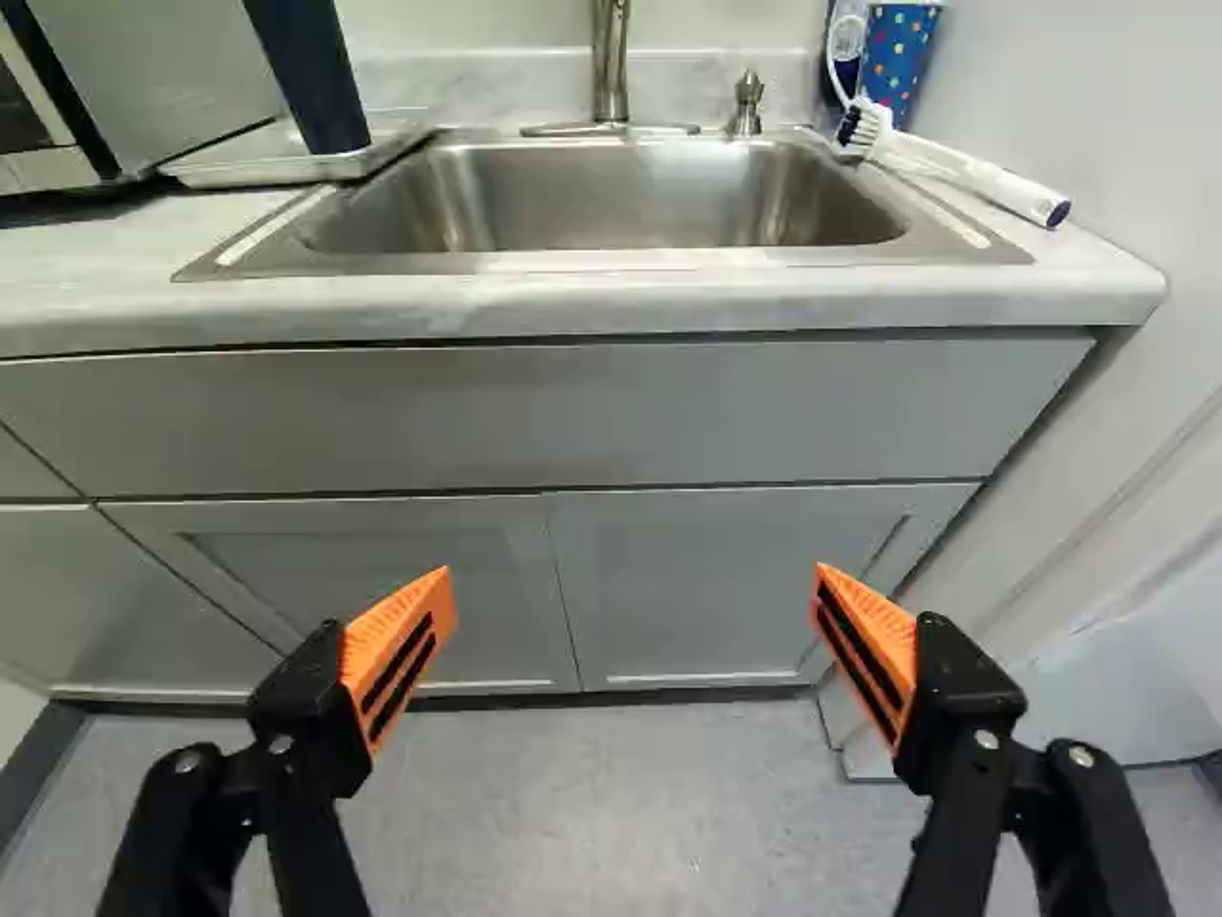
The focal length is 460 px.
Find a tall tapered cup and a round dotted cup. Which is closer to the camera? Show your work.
Tall tapered cup: at (308, 77), depth ≈ 46.5 cm
Round dotted cup: at (898, 58), depth ≈ 55.5 cm
Compare the depths: 46.5 < 55.5
Answer: tall tapered cup
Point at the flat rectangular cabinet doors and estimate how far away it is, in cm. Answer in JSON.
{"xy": [707, 574], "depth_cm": 57.2}
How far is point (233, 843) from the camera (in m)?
0.10
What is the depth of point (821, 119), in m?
0.71
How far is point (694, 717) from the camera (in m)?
0.92
